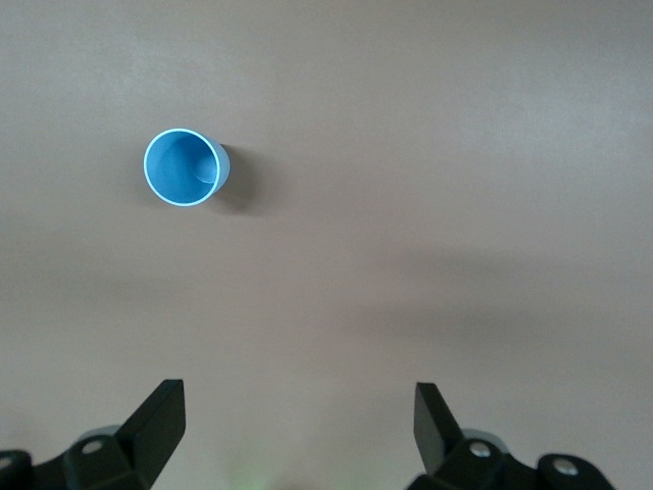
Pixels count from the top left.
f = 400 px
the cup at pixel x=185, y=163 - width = 8 cm
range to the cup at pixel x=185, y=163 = 49 cm
